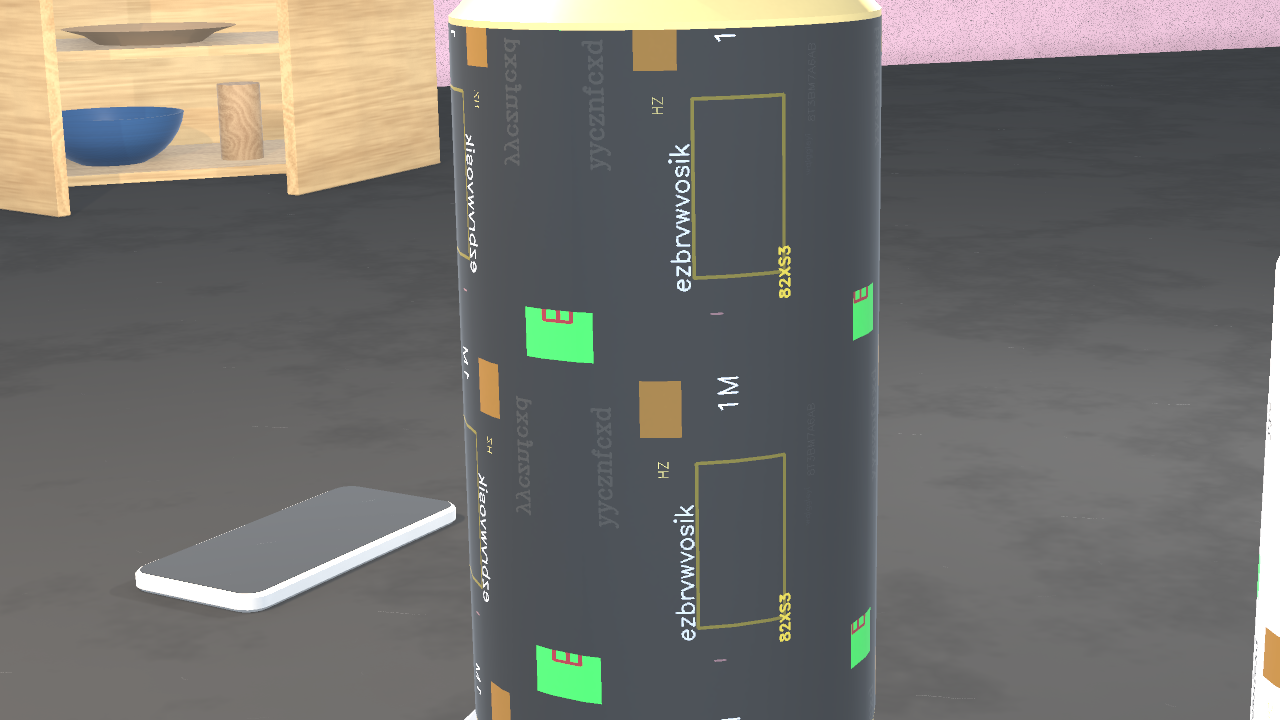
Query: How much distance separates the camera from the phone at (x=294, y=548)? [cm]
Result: 85.2 cm
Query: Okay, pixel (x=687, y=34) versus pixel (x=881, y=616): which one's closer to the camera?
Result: pixel (x=687, y=34)
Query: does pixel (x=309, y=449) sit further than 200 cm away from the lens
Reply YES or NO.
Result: NO
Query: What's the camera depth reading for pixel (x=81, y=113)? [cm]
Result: 229.7 cm
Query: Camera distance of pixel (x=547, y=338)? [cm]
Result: 27.8 cm
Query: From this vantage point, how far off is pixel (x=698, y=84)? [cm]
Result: 26.5 cm
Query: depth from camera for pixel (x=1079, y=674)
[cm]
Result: 71.6 cm
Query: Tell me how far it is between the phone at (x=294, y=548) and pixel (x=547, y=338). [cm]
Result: 59.7 cm
